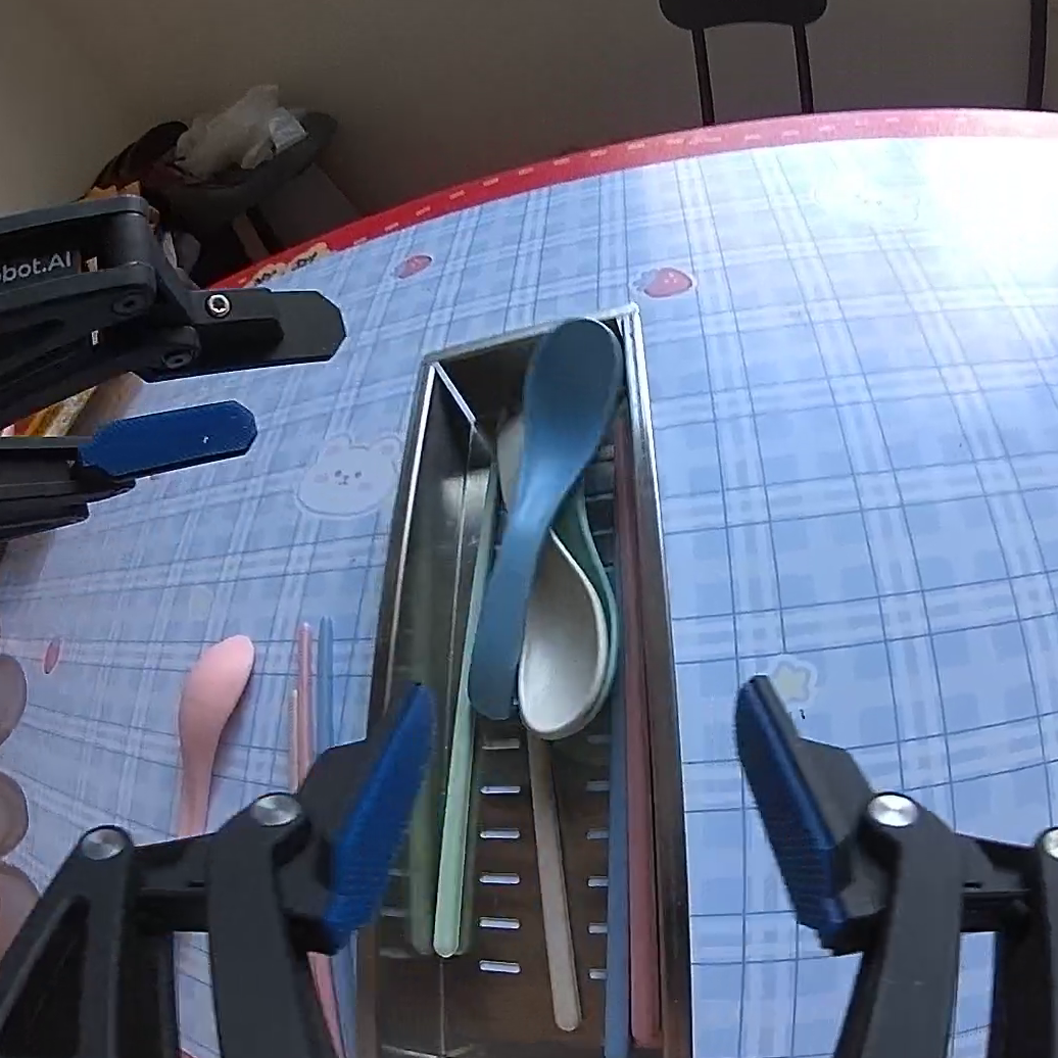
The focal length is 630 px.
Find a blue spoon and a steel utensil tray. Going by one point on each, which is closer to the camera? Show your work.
Blue spoon: at (549, 501), depth ≈ 21.8 cm
Steel utensil tray: at (667, 869), depth ≈ 13.9 cm
Comparison: 13.9 < 21.8
Closer to the camera: steel utensil tray
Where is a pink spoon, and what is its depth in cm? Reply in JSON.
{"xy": [212, 716], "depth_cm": 23.8}
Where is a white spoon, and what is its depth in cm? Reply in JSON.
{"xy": [570, 655], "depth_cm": 19.5}
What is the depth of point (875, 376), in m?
0.242
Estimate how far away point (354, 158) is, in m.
1.026
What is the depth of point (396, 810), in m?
0.089
